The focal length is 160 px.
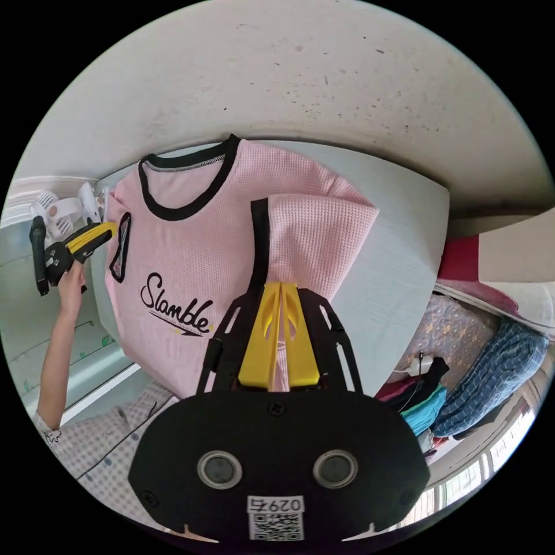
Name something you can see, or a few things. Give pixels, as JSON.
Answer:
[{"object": "pale table", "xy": [399, 243]}, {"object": "pink shirt", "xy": [191, 243]}]

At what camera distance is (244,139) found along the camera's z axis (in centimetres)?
19.2

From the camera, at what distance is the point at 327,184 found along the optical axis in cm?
18.2

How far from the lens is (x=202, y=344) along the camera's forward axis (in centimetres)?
30.9

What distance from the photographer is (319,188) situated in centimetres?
18.7

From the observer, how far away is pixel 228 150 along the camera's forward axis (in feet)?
0.659

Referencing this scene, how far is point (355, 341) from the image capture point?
0.756 ft

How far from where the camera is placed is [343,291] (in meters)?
0.217

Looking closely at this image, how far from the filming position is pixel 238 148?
7.68 inches
